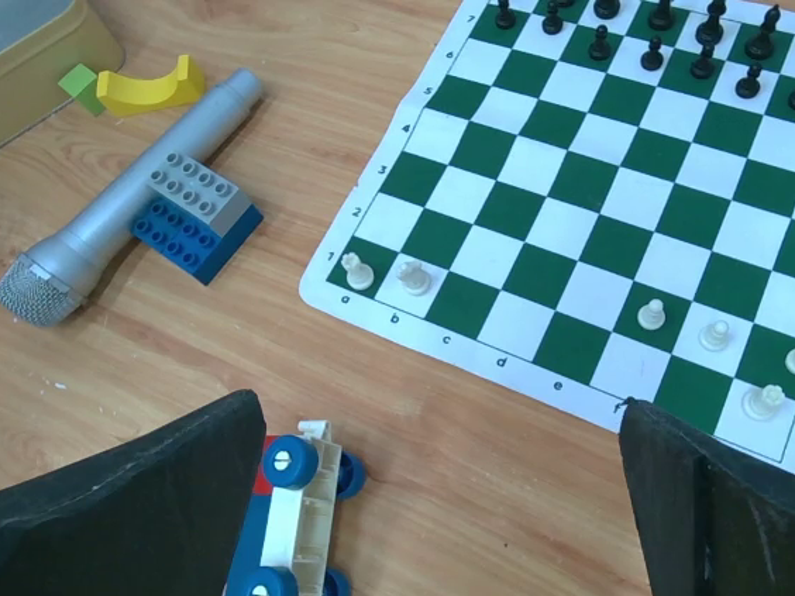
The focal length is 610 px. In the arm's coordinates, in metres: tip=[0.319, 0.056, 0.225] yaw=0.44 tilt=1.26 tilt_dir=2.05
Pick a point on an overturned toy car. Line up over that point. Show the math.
Overturned toy car: at (286, 536)
Going straight down, the gripper lands at: (495, 504)
Gap right in the image ≈ -0.103 m
Gap up in the image ≈ -0.020 m
Image right, in the arm's axes = (cos(yaw), sin(yaw)) = (cos(0.44), sin(0.44)) = (0.905, 0.426)
Image up, in the arm's axes = (-sin(yaw), cos(yaw)) = (-0.426, 0.905)
Move = gap right × image right + gap up × image up = -0.103 × (0.905, 0.426) + (-0.020) × (-0.426, 0.905) = (-0.085, -0.062) m
New position = tip + move = (0.319, 0.056) + (-0.085, -0.062) = (0.234, -0.006) m
Length of the move = √((-0.085)² + (-0.062)²) = 0.105 m
Lined up before moving (within 0.02 m)? 0.105 ≥ 0.02, so no
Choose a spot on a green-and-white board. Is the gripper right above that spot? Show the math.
Green-and-white board: at (606, 185)
Going straight down, the gripper lands at: (495, 504)
Gap right in the image ≈ 0.078 m
Gap up in the image ≈ 0.204 m
Image right, in the arm's axes = (cos(yaw), sin(yaw)) = (cos(0.44), sin(0.44)) = (0.905, 0.426)
Image up, in the arm's axes = (-sin(yaw), cos(yaw)) = (-0.426, 0.905)
Move = gap right × image right + gap up × image up = 0.078 × (0.905, 0.426) + 0.204 × (-0.426, 0.905) = (-0.016, 0.218) m
New position = tip + move = (0.319, 0.056) + (-0.016, 0.218) = (0.303, 0.274) m
Length of the move = √((-0.016)² + 0.218²) = 0.219 m
Lined up (within 0.02 m)? 0.219 ≥ 0.02, so no
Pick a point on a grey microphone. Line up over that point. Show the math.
Grey microphone: at (113, 233)
Going straight down, the gripper lands at: (495, 504)
Gap right in the image ≈ -0.257 m
Gap up in the image ≈ 0.180 m
Image right, in the arm's axes = (cos(yaw), sin(yaw)) = (cos(0.44), sin(0.44)) = (0.905, 0.426)
Image up, in the arm's axes = (-sin(yaw), cos(yaw)) = (-0.426, 0.905)
Move = gap right × image right + gap up × image up = -0.257 × (0.905, 0.426) + 0.180 × (-0.426, 0.905) = (-0.309, 0.053) m
New position = tip + move = (0.319, 0.056) + (-0.309, 0.053) = (0.010, 0.109) m
Length of the move = √((-0.309)² + 0.053²) = 0.314 m
Lined up before moving (within 0.02 m)? 0.314 ≥ 0.02, so no
